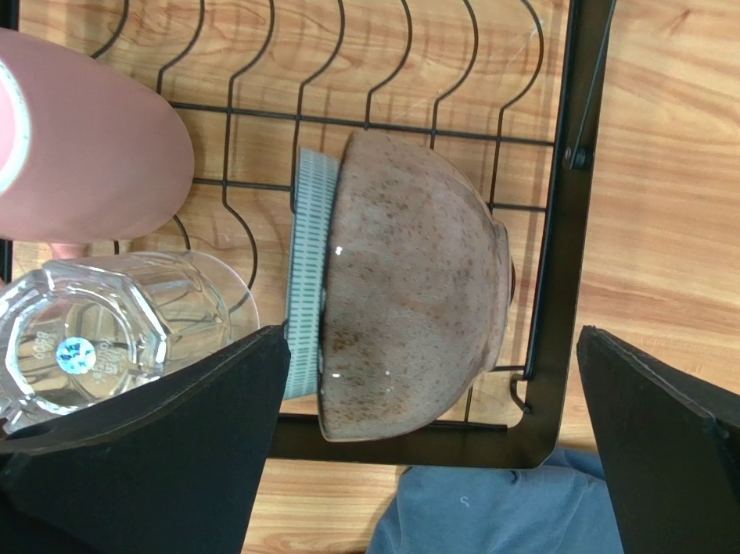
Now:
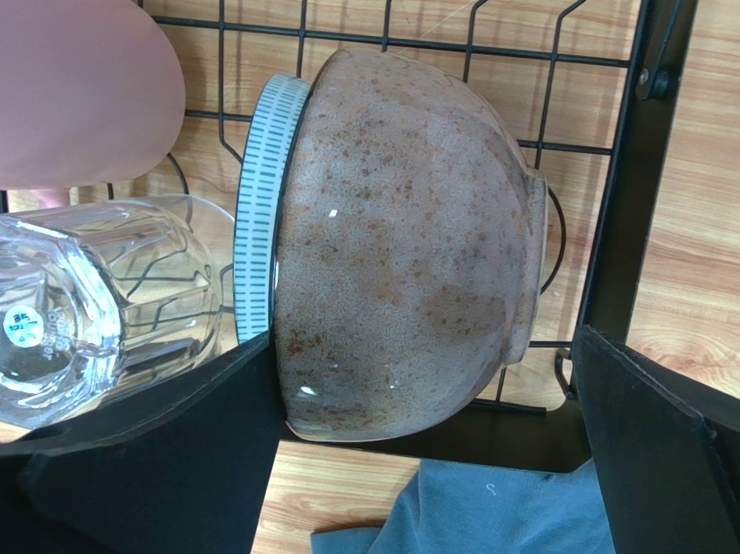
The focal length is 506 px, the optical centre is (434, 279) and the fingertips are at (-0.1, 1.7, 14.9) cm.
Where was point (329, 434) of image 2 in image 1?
[352, 427]
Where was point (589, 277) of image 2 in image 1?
[535, 311]
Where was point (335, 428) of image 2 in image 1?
[359, 419]
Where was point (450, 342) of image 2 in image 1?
[450, 340]
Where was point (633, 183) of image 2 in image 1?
[565, 233]
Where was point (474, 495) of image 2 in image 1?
[449, 510]
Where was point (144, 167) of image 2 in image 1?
[154, 226]
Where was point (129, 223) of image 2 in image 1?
[156, 269]
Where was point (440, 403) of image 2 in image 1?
[440, 394]
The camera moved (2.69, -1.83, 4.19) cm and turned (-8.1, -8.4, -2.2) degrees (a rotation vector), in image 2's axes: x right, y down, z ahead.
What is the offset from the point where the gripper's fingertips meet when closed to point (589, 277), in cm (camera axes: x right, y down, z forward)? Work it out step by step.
In image 1: (535, 311)
Lens distortion: small
Without the rotation = (535, 311) rotated by (8.1, 8.4, 2.2) degrees = (615, 245)
Disparity in y = 245 - 277 = -32 px
Pixels from centre = 245 - 279 = -34 px
Depth = (focal length * move down - pixels from centre * move ahead) / disparity = (506 * (-1.83) - (-34) * 4.19) / (-32) = (-925.98 - (-142.46)) / (-32) = -783.52 / (-32) = 24.5 cm
Right of the camera = (x - centre x) * depth / focal length = (589 - 434) * 24.5 / 506 = 7.5 cm
Down from the camera = (y - centre y) * depth / focal length = (277 - 279) * 24.5 / 506 = -0.1 cm
From the fingertips = (right, down, depth) - fingertips = (7.5, -0.1, 24.5) - (-0.1, 1.7, 14.9) = (7.6, -1.8, 9.6) cm
Would the fingertips close on that exact spot? no
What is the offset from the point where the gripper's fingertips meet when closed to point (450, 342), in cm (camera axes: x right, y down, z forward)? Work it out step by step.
In image 1: (450, 340)
Lens distortion: small
Without the rotation = (450, 340) rotated by (8.1, 8.4, 2.2) degrees = (524, 270)
Disparity in x = 524 - 450 = 74 px
Pixels from centre = 524 - 434 = 90 px
Depth = (focal length * move right - pixels from centre * move ahead) / disparity = (506 * 2.69 - 90 * 4.19) / 74 = (1361.14 - 377.1) / 74 = 984.04 / 74 = 13.3 cm
Right of the camera = (x - centre x) * depth / focal length = (450 - 434) * 13.3 / 506 = 0.4 cm
Down from the camera = (y - centre y) * depth / focal length = (342 - 279) * 13.3 / 506 = 1.7 cm
From the fingertips = (right, down, depth) - fingertips = (0.4, 1.7, 13.3) - (-0.1, 1.7, 14.9) = (0.5, 0.0, -1.6) cm
Would the fingertips close on that exact spot? maybe
